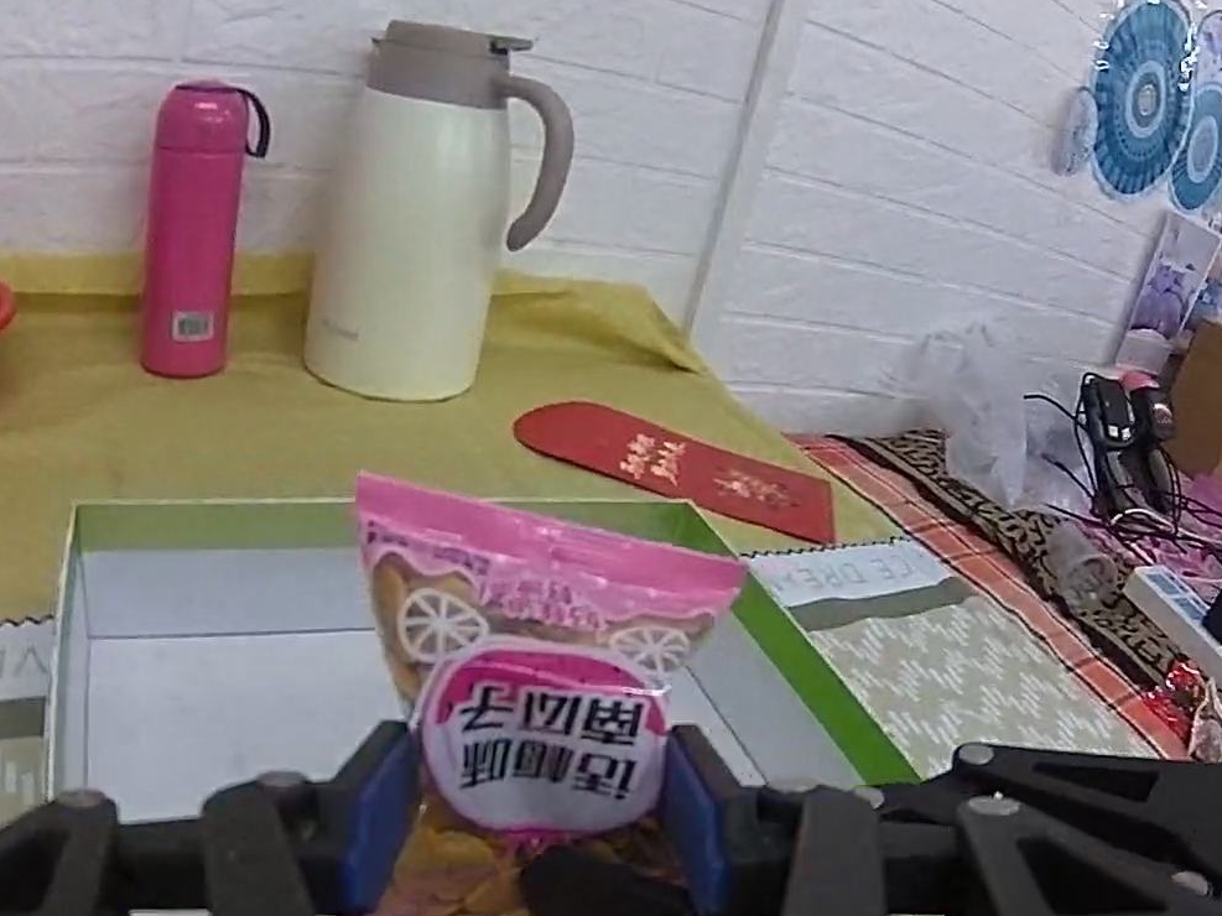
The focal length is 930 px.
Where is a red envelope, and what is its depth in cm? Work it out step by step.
Location: (606, 441)
Edges: (525, 414), (833, 518)
Size in pixels = √((833 - 525)² + (518 - 414)²) = 325 px
Actual size ≈ 22.9 cm
Depth = focal length · actual size / size in pixels = 930 · 22.9 / 325 = 65.5 cm
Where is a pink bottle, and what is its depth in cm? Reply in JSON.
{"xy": [207, 116], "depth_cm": 52.0}
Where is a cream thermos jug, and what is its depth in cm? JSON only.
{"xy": [406, 263], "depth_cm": 59.7}
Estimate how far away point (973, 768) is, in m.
0.166
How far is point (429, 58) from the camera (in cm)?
54.3
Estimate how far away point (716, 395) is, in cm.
79.3
